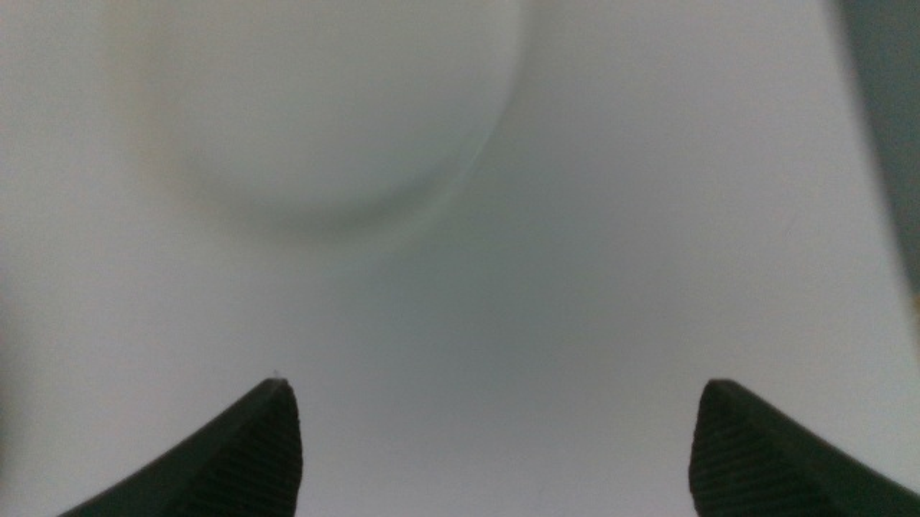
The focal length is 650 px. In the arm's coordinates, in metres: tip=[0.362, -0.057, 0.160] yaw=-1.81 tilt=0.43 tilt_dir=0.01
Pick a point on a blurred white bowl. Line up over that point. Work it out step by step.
Blurred white bowl: pixel (316, 115)
Going straight down, the gripper lands at: (516, 361)
Offset right in the picture ≈ -0.087 m
Offset up in the picture ≈ 0.108 m
Picture right, in the arm's axes = (cos(yaw), sin(yaw)) = (cos(-1.81), sin(-1.81)) = (-0.237, -0.972)
Picture up, in the arm's axes = (-sin(yaw), cos(yaw)) = (0.972, -0.237)
Move = offset right × picture right + offset up × picture up = -0.087 × (-0.237, -0.972) + 0.108 × (0.972, -0.237) = (0.126, 0.059) m
Target = tip + move = (0.362, -0.057) + (0.126, 0.059) = (0.488, 0.002) m
Length of the move = √(0.126² + 0.059²) = 0.139 m
Lined up before the move (within 0.02 m)? 0.139 ≥ 0.02, so no
